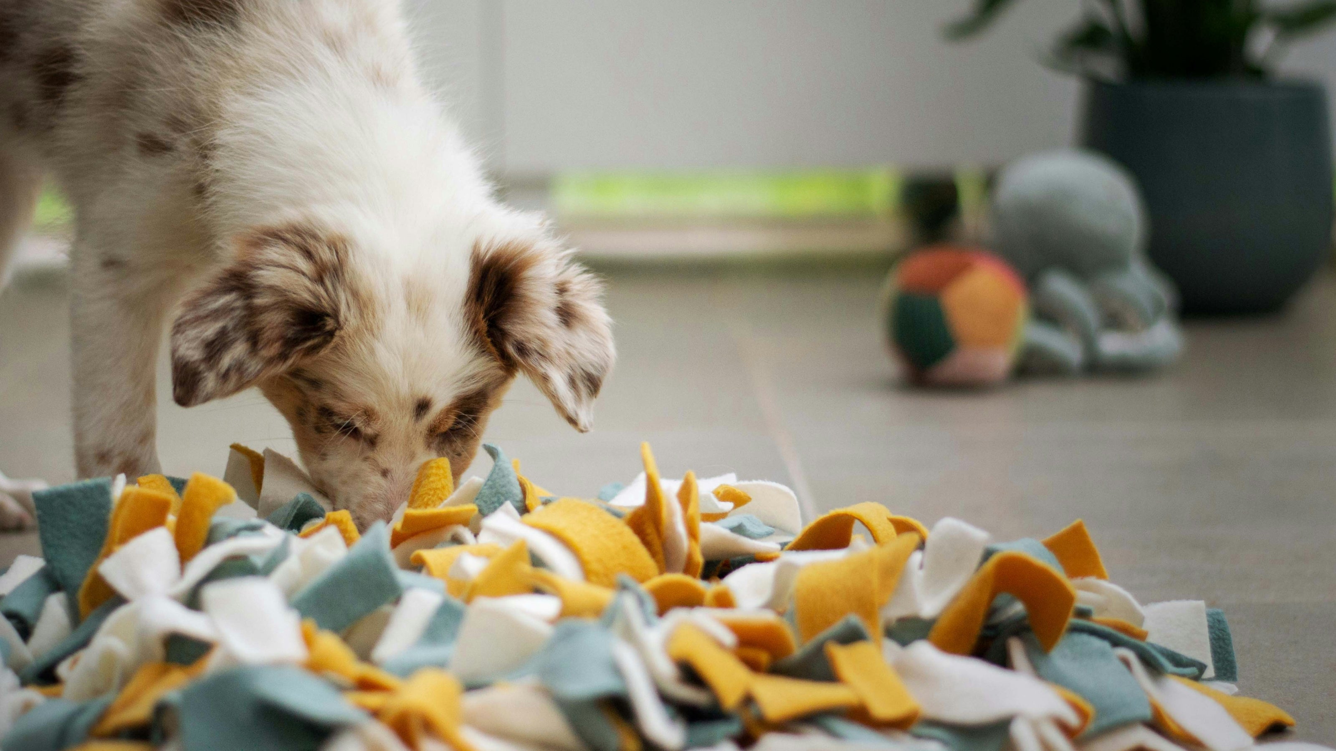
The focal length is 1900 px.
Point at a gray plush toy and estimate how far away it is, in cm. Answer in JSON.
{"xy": [1084, 265], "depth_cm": 149.9}
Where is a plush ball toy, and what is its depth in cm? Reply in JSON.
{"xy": [954, 316], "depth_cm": 136.3}
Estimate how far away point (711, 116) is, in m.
1.857
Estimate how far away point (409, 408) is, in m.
0.943
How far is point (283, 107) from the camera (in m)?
0.985
